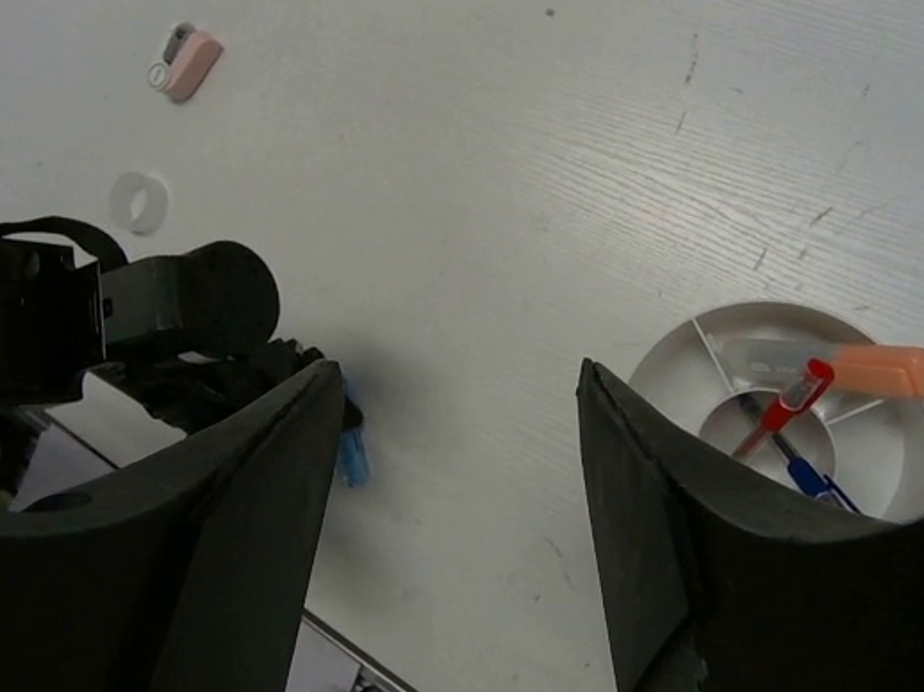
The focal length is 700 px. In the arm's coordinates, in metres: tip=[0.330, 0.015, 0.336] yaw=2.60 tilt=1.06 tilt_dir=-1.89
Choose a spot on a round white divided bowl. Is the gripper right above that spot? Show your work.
Round white divided bowl: at (871, 443)
Spot straight below the gripper: (663, 389)
Gap right in the picture: about 0.115 m
Gap up in the picture: about -0.029 m
Picture right, in the arm's axes = (cos(yaw), sin(yaw)) = (cos(2.60), sin(2.60)) = (-0.857, 0.516)
Picture up, in the arm's axes = (-sin(yaw), cos(yaw)) = (-0.516, -0.857)
Move = gap right * picture right + gap up * picture up = 0.115 * (-0.857, 0.516) + (-0.029) * (-0.516, -0.857) = (-0.084, 0.084) m
Goal = tip + move = (0.330, 0.015) + (-0.084, 0.084) = (0.246, 0.099) m
Length of the move = sqrt((-0.084)^2 + 0.084^2) = 0.119 m
Lined up (within 0.02 m)? 0.119 >= 0.02, so no
